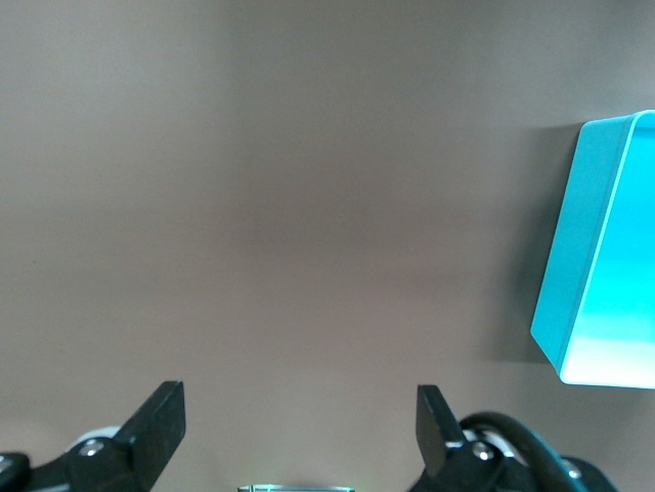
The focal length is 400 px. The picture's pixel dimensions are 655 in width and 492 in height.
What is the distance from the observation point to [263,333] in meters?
0.573

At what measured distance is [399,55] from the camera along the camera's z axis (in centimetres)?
46.4

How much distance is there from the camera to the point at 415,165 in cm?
50.2

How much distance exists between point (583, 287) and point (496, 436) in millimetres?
409

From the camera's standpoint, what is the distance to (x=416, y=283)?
0.550 metres

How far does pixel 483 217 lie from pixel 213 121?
36.7 cm

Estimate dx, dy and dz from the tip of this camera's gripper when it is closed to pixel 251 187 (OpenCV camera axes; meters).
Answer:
(-0.091, -0.138, 0.346)

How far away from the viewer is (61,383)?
60.0cm

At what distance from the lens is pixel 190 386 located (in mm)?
600

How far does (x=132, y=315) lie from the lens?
0.565m

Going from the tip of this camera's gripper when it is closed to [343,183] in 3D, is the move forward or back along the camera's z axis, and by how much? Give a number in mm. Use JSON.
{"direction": "forward", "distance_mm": 345}

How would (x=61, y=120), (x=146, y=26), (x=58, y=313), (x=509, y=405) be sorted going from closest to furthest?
(x=146, y=26) < (x=61, y=120) < (x=58, y=313) < (x=509, y=405)

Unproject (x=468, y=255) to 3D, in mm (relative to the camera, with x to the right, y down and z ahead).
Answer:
(188, 11, 538)

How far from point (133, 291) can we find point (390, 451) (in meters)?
0.467

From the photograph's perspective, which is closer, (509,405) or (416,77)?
(416,77)

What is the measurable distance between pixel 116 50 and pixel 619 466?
95.4cm

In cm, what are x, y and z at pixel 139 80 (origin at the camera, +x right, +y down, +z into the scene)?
(-22.9, -20.1, 47.2)

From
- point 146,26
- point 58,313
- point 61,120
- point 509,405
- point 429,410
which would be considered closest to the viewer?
point 429,410

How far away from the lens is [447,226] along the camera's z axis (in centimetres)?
52.5

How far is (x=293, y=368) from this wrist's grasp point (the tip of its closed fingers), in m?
0.445

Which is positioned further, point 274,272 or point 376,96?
point 274,272

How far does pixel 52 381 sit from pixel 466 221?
65.3 centimetres

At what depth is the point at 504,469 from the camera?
0.100 meters

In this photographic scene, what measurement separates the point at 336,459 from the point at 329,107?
540 mm

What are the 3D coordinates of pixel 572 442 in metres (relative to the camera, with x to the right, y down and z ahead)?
(0.390, 0.313, 0.631)

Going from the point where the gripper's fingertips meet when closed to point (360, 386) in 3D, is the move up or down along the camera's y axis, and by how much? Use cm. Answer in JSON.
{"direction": "down", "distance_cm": 15.1}

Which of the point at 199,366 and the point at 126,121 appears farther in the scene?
the point at 199,366
